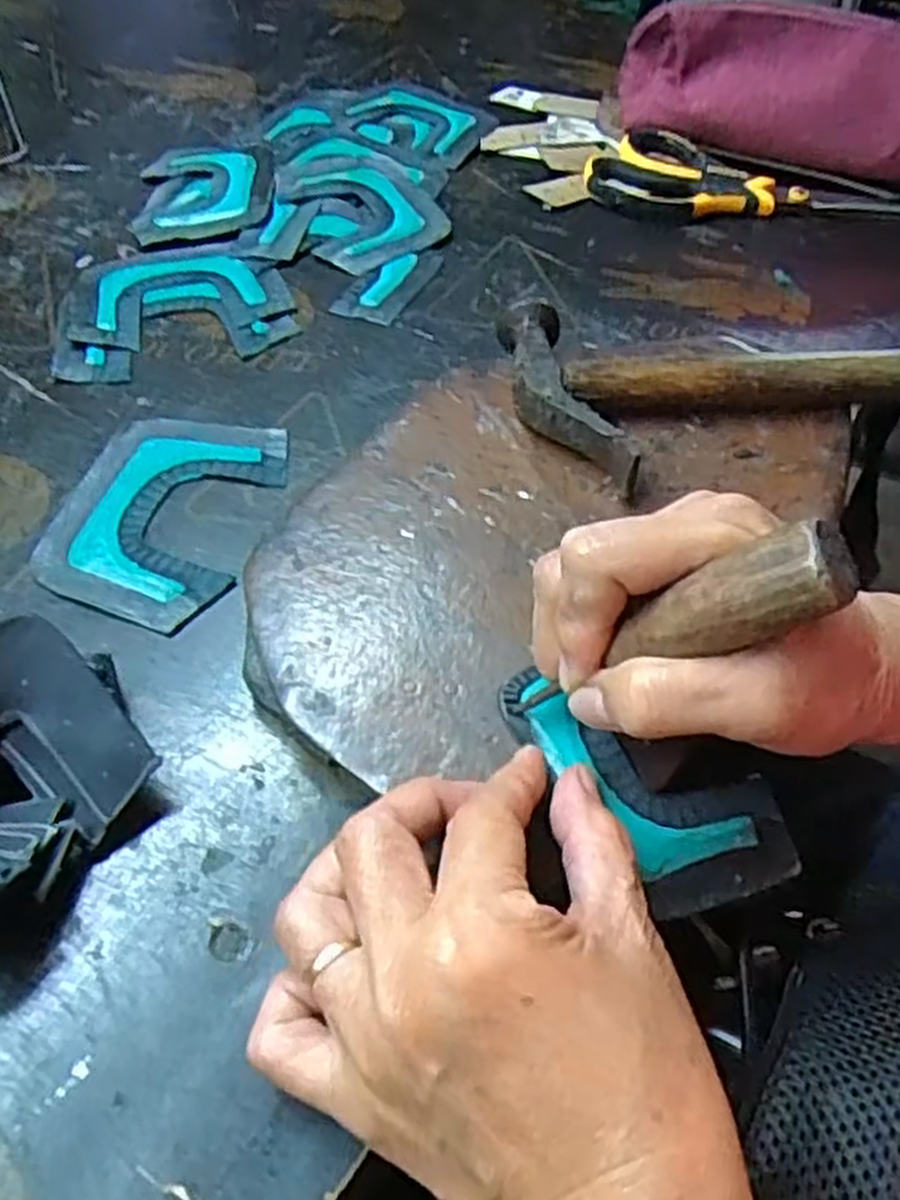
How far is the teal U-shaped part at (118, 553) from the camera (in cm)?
37.2
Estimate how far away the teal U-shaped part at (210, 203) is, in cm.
51.8
